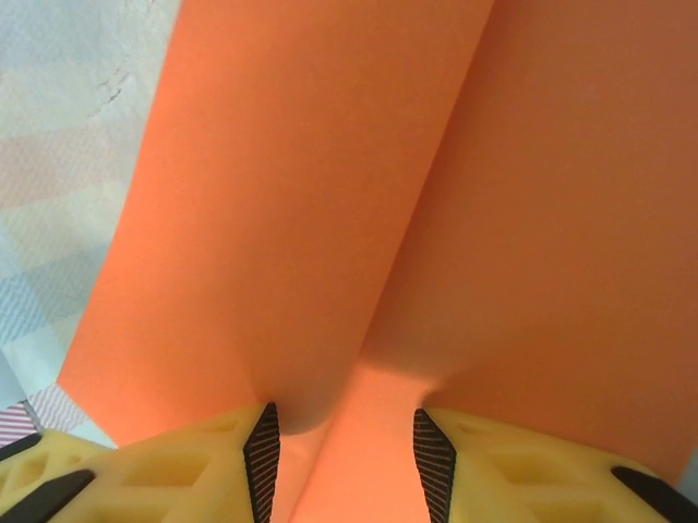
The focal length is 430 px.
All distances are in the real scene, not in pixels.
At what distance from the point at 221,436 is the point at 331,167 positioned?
0.171ft

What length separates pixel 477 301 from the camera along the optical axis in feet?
0.237

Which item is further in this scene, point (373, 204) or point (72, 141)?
point (72, 141)

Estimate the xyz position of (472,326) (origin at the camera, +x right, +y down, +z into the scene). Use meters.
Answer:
(0.022, 0.011, 0.074)

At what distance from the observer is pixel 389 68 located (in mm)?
68

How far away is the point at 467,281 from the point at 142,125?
0.324 feet

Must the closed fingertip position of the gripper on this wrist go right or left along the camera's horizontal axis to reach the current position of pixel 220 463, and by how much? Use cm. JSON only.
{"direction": "left", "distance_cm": 2.0}

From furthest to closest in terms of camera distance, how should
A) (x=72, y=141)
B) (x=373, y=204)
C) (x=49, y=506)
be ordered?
1. (x=72, y=141)
2. (x=373, y=204)
3. (x=49, y=506)

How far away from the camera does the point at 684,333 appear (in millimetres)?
60

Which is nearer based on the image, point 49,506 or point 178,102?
point 49,506

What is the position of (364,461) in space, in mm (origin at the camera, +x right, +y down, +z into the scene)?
(5, 47, 101)

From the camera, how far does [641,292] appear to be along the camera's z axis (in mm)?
61

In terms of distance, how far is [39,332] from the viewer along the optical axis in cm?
33.2

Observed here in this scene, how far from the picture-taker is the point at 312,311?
8.9 centimetres

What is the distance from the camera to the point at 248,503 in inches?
2.78

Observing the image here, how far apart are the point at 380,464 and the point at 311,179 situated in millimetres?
67

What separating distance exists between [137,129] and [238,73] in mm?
53

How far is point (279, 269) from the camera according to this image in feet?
0.295

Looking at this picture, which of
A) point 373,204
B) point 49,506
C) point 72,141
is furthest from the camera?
point 72,141

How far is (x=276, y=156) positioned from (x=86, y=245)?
141 millimetres

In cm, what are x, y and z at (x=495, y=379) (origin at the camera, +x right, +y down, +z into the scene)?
(2.7, 2.1, 7.5)

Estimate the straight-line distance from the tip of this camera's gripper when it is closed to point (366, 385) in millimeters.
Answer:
10

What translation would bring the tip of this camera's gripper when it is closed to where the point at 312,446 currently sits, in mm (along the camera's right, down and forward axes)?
(-9, 10, 12)

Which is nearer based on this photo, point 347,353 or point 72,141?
point 347,353

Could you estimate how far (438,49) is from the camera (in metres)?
0.062

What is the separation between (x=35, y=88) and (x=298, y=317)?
0.142 metres

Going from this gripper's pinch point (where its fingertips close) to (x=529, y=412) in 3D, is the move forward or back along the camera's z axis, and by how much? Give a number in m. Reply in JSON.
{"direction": "back", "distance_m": 0.018}
